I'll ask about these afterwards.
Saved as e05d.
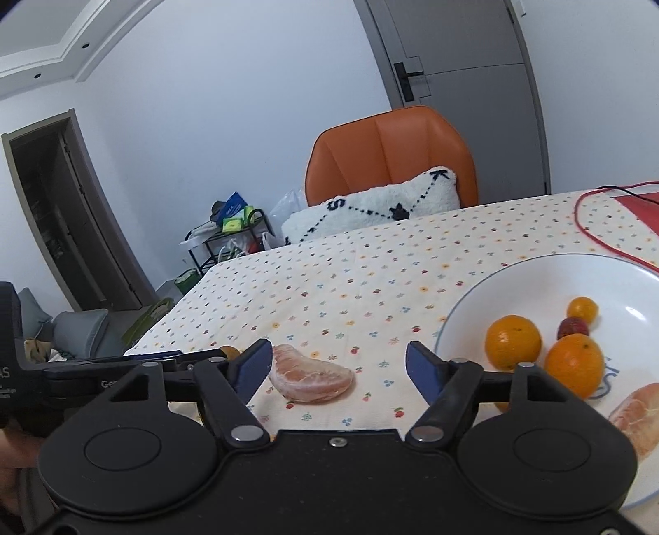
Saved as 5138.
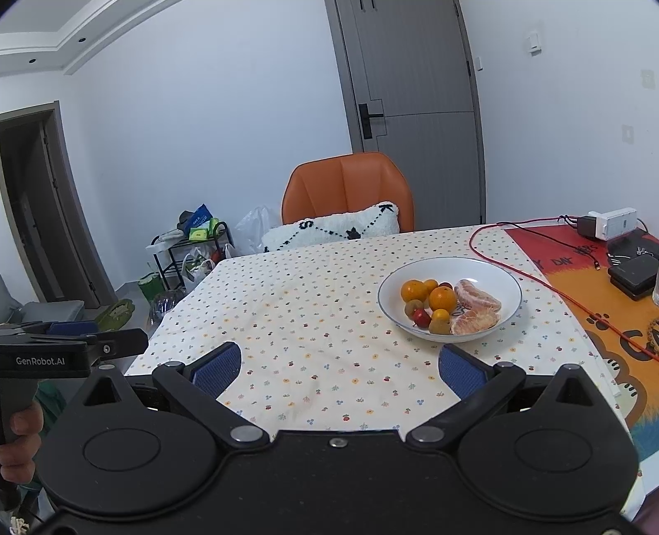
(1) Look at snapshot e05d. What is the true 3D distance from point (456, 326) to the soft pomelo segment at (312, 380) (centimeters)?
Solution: 11.1
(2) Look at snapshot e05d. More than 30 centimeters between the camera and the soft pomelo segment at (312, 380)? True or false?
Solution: false
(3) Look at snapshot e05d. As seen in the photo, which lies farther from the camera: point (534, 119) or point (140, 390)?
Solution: point (534, 119)
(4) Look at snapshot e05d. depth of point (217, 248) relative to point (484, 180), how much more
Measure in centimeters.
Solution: 49.4
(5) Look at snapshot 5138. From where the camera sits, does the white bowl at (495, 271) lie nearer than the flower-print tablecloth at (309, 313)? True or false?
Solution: true
